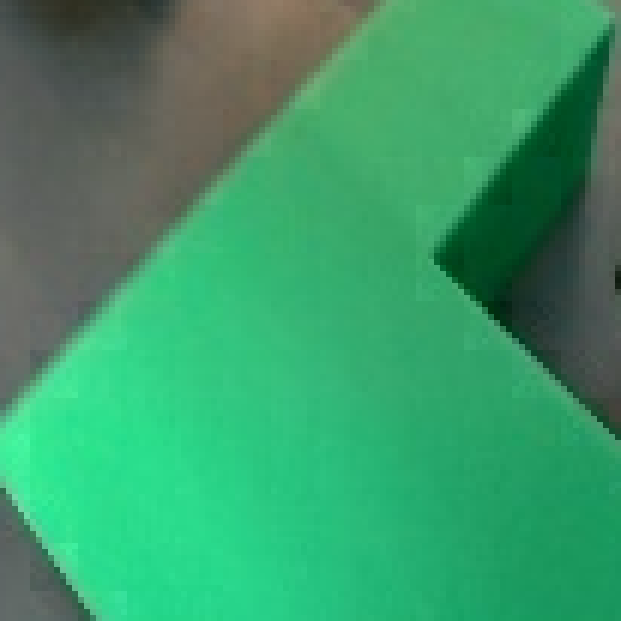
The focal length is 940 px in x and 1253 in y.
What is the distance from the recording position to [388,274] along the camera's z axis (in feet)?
0.422

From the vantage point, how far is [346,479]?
0.118m

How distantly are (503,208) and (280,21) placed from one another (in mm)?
68

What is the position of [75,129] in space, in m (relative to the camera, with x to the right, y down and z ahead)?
(-0.044, -0.026, 0.184)

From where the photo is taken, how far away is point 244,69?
185 mm

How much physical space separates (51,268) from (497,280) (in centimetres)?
7.9

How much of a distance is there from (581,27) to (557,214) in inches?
1.15

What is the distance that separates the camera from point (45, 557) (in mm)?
150

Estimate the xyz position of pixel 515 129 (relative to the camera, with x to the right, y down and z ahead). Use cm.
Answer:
(3.0, -2.0, 13.6)

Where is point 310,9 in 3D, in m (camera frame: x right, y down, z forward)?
(0.000, -0.046, 0.190)

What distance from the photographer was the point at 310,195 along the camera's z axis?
135mm

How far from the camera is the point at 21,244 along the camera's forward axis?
174 mm

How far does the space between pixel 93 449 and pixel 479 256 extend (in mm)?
60

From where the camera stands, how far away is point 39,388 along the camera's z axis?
12.8cm

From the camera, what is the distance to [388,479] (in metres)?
0.117

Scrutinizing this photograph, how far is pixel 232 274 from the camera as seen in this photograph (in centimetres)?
13.1

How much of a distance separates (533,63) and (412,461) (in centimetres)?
5.2

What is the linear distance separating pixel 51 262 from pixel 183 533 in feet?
0.224
